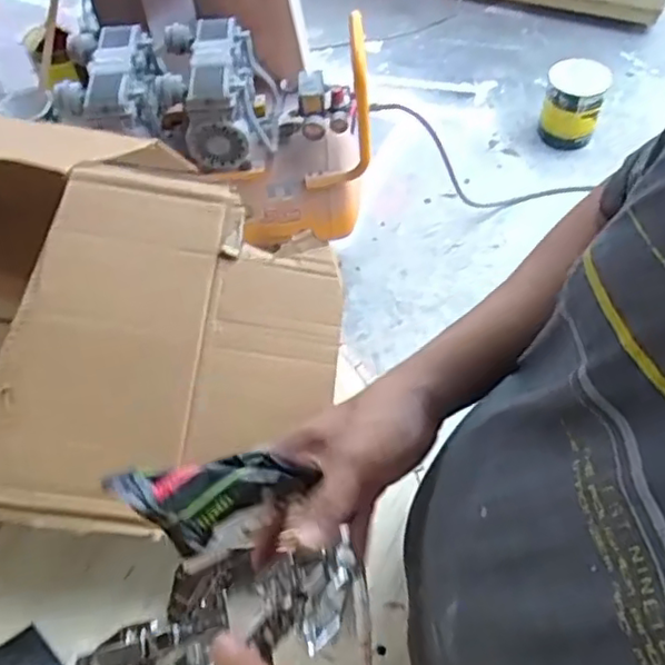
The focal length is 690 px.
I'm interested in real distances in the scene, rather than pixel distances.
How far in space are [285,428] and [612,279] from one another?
1.224 ft

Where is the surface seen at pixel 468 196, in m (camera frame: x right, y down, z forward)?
(0.388, -0.388, 1.970)

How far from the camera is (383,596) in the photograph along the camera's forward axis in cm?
54.7

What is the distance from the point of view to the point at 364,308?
1.724 meters

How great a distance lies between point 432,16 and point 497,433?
94.46 inches

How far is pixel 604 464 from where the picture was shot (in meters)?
0.275

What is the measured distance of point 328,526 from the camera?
1.345ft

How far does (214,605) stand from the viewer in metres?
0.577

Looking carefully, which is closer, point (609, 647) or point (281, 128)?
point (609, 647)

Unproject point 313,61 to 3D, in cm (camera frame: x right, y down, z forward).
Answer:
(-6.8, -94.8, 241.2)

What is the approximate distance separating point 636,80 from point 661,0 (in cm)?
27.1

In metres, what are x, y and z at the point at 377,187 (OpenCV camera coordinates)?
(0.128, -0.411, 1.958)

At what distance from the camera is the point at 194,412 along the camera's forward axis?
0.599m

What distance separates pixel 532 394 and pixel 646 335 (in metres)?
0.098

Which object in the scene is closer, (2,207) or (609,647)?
(609,647)

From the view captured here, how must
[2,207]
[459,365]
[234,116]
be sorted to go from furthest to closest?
1. [234,116]
2. [2,207]
3. [459,365]

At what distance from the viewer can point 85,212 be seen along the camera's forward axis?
25.17 inches

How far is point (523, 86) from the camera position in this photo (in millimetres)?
2224

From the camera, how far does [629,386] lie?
0.263 meters

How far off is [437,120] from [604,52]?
0.627m

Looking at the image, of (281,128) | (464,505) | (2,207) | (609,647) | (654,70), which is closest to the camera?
(609,647)

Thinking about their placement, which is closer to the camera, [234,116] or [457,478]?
[457,478]

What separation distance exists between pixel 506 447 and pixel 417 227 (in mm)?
1590
